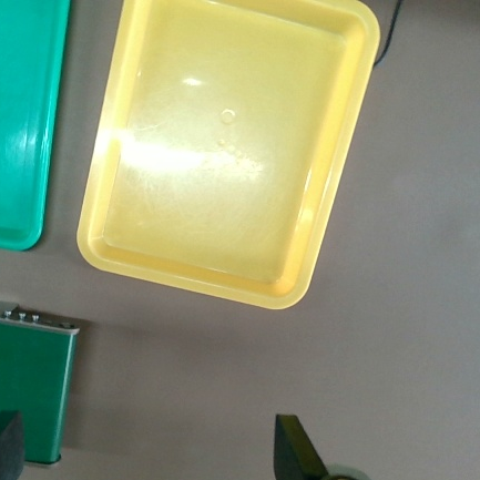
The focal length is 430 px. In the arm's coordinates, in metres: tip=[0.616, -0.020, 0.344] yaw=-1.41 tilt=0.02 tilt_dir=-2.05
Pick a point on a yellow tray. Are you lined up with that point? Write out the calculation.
Yellow tray: pixel (234, 96)
Spot straight below the gripper: (163, 283)
Offset right in the image ≈ 0.080 m
Offset up in the image ≈ 0.207 m
Image right, in the arm's axes = (cos(yaw), sin(yaw)) = (cos(-1.41), sin(-1.41)) = (0.160, -0.987)
Image up, in the arm's axes = (-sin(yaw), cos(yaw)) = (0.987, 0.160)
Move = offset right × image right + offset up × image up = 0.080 × (0.160, -0.987) + 0.207 × (0.987, 0.160) = (0.217, -0.046) m
Target = tip + move = (0.616, -0.020) + (0.217, -0.046) = (0.833, -0.066) m
Distance to move = √(0.217² + (-0.046)²) = 0.222 m
Lined up (within 0.02 m)? 0.222 ≥ 0.02, so no
